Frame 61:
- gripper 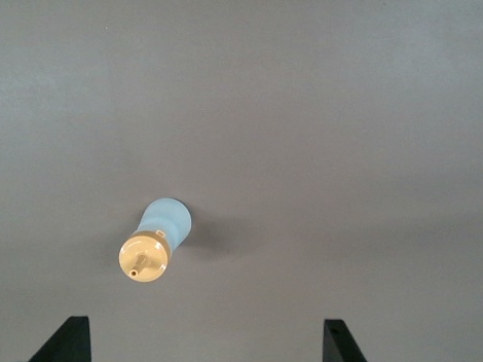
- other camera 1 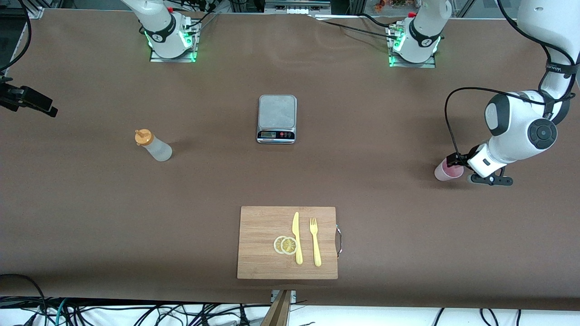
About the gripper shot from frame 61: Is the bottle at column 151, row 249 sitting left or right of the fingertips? left
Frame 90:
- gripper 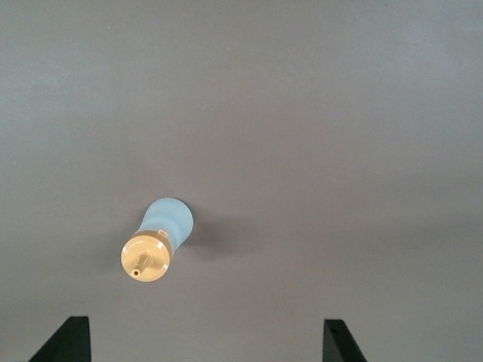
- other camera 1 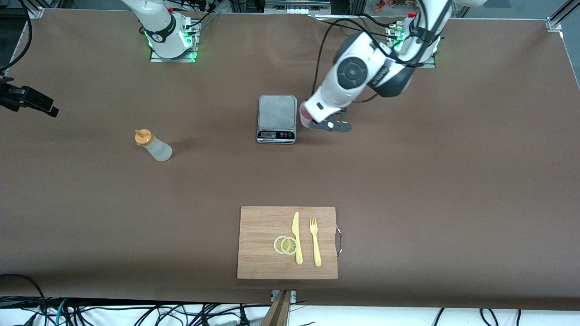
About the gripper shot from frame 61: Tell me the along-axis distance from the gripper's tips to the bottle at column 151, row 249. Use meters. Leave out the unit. 0.257
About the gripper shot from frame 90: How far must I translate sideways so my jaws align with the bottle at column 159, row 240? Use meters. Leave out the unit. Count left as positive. 0.068
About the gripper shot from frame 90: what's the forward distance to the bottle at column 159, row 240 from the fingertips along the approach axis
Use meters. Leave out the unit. 0.261
